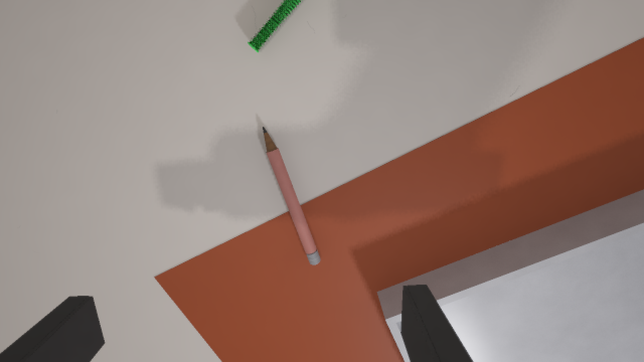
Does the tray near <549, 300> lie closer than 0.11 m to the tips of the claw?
no
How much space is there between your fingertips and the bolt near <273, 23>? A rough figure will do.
0.15 m
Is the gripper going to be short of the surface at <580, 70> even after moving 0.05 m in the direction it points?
yes
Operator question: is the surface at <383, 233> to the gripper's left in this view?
no
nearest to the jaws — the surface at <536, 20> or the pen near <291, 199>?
the pen near <291, 199>
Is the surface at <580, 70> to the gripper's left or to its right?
right
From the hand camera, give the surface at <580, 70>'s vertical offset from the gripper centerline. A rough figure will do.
up: 0.08 m
